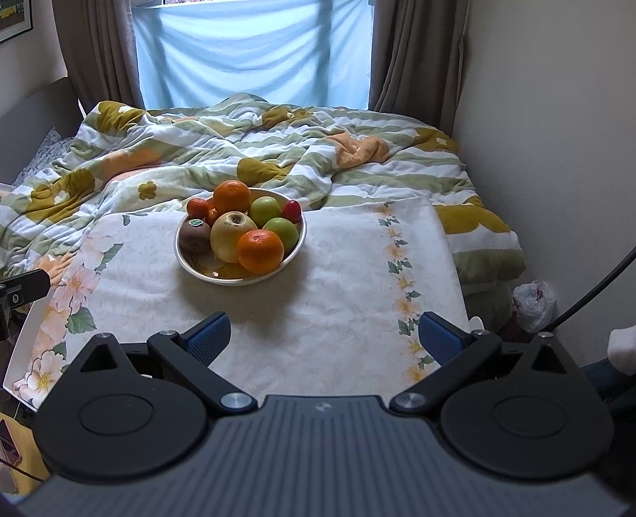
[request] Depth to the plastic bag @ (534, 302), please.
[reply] 66.4 cm
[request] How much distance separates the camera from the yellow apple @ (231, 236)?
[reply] 37.0 cm
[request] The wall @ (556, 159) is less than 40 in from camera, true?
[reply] Yes
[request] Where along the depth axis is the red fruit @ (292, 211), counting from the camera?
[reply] 42.3 cm
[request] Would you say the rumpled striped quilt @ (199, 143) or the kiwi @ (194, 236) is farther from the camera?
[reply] The rumpled striped quilt
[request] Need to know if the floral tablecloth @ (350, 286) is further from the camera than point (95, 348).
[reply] Yes
